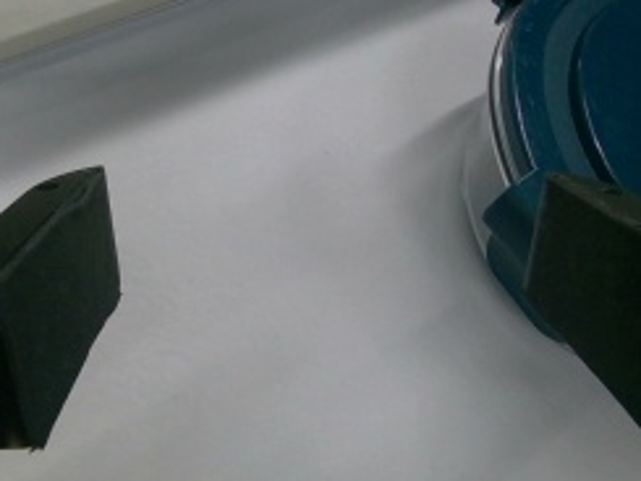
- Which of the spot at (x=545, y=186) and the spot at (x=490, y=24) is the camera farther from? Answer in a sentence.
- The farther one is the spot at (x=490, y=24).
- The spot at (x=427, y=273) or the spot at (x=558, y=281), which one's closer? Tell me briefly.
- The spot at (x=558, y=281), I think.
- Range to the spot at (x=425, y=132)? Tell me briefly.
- 23.1 centimeters from the camera.
